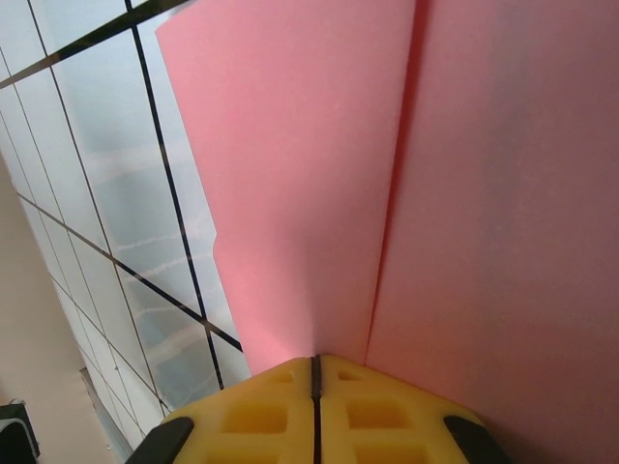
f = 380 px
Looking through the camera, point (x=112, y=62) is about 4.8 inches away.
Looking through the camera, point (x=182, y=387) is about 7.8 inches away.
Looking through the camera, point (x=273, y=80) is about 2.9 inches away.
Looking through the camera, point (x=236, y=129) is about 3.4 inches away.
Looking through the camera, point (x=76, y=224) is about 9.7 inches away.
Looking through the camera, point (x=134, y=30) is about 4.1 inches away.
